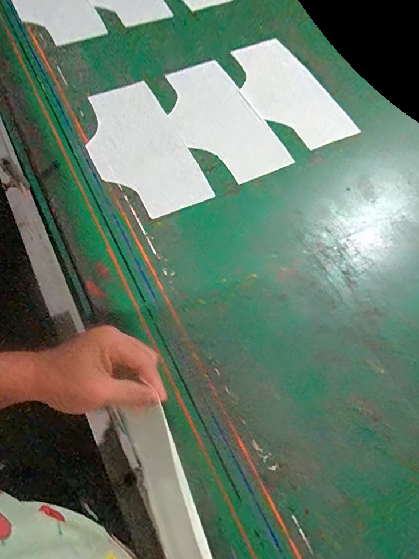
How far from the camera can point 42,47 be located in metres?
0.801

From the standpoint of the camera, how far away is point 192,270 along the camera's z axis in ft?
1.876

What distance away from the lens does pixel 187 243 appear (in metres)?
0.593

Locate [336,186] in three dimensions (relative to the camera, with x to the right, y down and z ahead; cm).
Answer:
(23.7, -17.4, 66.9)

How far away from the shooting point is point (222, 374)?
49.7 centimetres

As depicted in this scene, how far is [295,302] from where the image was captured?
552 mm

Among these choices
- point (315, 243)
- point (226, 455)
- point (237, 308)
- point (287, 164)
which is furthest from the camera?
point (287, 164)

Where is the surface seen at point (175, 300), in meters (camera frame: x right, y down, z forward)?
(-0.053, 0.032, 0.553)

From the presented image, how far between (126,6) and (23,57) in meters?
0.422

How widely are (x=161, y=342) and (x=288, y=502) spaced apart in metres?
0.262

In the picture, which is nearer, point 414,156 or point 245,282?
point 245,282

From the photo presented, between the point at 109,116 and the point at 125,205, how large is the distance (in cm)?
22.1

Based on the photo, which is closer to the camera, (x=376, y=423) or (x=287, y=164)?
(x=376, y=423)

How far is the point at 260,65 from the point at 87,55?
0.401 m

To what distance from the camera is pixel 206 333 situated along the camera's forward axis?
20.72 inches

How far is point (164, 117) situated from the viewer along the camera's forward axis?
28.51 inches

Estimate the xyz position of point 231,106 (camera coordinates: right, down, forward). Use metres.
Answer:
(0.046, -0.358, 0.741)

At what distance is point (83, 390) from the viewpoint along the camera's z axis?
352 mm

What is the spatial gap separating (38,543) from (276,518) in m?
0.270

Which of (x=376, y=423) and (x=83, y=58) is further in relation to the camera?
(x=83, y=58)

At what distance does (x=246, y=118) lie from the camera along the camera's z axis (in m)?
0.726

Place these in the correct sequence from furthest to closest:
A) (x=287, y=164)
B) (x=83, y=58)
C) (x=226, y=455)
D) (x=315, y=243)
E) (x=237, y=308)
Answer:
(x=83, y=58), (x=287, y=164), (x=315, y=243), (x=237, y=308), (x=226, y=455)

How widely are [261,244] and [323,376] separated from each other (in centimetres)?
22.7
